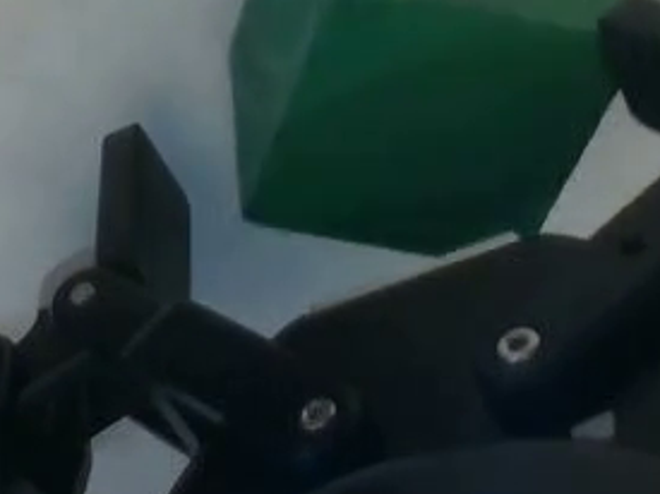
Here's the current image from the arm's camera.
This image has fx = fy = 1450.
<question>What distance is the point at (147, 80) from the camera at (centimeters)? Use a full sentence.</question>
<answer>The point at (147, 80) appears at a camera distance of 28 cm.</answer>
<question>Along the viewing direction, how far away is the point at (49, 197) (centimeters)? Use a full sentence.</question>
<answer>The depth of the point at (49, 197) is 30 cm.</answer>
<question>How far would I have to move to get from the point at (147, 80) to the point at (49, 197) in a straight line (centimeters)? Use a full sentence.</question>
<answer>From the point at (147, 80) to the point at (49, 197) it is 4 cm.</answer>
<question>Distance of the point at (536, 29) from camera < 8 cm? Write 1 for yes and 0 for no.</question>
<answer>0</answer>
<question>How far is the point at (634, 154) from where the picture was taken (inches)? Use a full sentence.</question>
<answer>The camera sees the point at (634, 154) at a depth of 12 in.</answer>
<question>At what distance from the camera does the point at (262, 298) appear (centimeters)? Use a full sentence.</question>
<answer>The distance from the camera to the point at (262, 298) is 32 cm.</answer>
